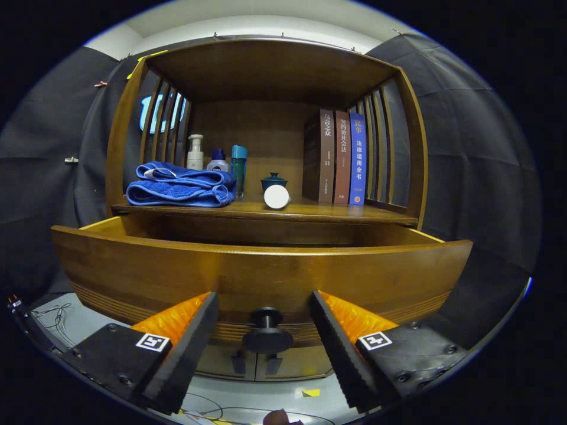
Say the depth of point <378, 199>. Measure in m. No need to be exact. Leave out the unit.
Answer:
0.41
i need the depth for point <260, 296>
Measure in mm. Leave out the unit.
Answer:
137
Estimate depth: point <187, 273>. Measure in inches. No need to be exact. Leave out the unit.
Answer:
5
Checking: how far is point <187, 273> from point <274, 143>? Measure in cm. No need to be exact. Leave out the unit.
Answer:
53
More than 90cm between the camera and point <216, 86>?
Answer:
No.
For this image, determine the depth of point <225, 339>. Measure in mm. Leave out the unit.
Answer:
135
